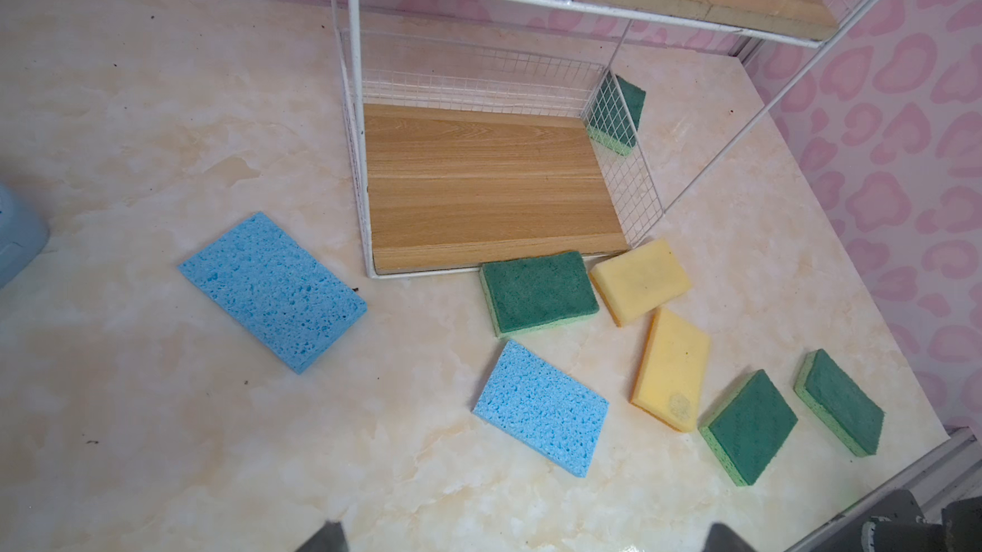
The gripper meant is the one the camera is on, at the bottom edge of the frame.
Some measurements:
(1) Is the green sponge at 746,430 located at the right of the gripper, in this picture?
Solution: yes
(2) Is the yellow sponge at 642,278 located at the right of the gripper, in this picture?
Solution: yes
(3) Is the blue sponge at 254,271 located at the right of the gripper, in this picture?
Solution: no
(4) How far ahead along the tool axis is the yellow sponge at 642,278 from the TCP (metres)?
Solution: 0.351 m
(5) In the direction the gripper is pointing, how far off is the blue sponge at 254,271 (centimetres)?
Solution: 23.4 cm
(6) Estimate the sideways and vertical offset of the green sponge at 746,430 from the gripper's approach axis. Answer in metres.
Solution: right 0.243 m, down 0.189 m
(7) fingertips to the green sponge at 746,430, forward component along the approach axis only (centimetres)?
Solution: 25.7 cm
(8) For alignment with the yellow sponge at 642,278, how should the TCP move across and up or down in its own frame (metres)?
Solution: right 0.137 m, down 0.060 m
